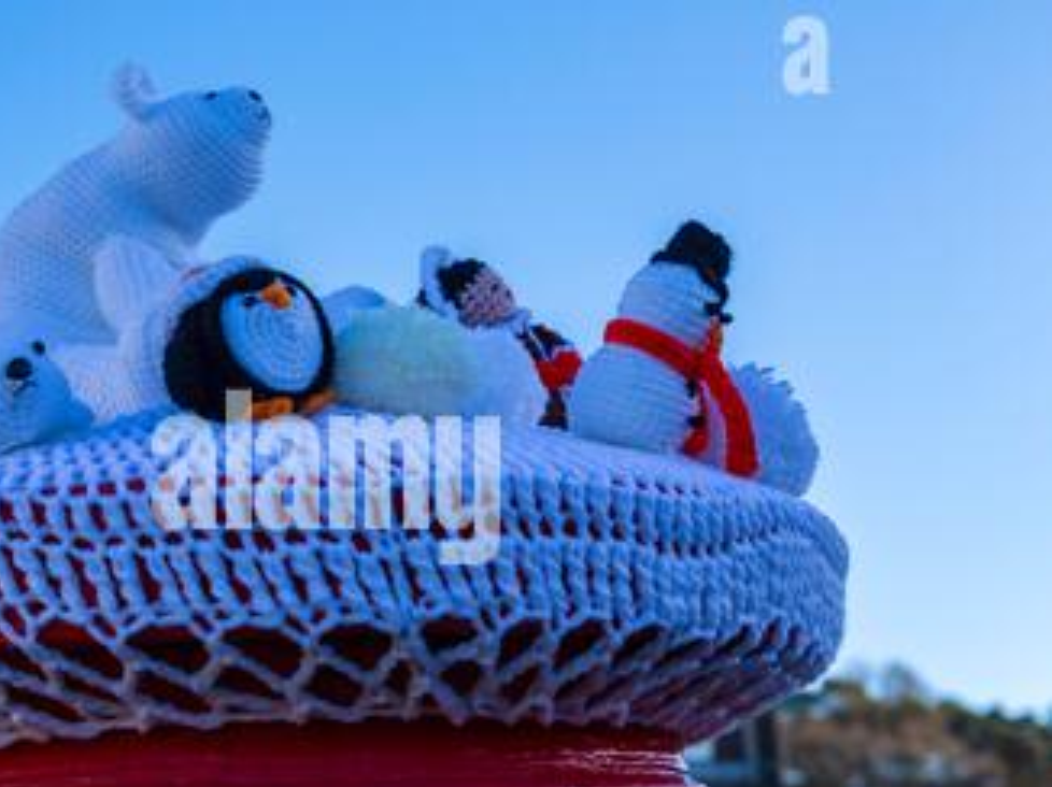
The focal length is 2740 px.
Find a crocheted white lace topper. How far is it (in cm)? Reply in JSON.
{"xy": [253, 611], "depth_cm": 114.0}
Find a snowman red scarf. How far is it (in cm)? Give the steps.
Location: (708, 385)
Edges: (634, 320), (756, 472)
Size in pixels = √((756 - 634)² + (472 - 320)²) = 195 px
Real size ≈ 9.7 cm
Distance = focal length × real size / size in pixels = 2740 × 9.7 / 195 = 136.3 cm
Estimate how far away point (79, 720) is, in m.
1.192
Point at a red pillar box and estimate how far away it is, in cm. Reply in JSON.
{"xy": [272, 711], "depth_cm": 118.2}
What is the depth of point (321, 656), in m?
1.153
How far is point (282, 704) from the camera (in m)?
1.179
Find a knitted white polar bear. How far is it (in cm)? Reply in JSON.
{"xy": [121, 204], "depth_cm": 140.9}
